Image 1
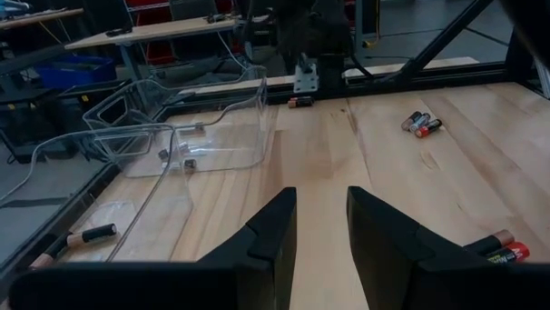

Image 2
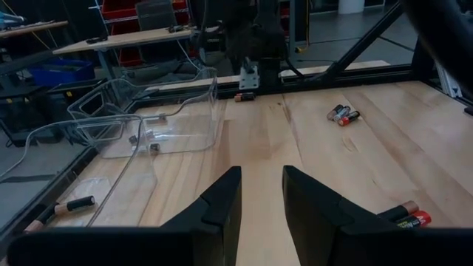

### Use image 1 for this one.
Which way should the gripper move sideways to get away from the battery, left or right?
Left

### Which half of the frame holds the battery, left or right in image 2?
Right

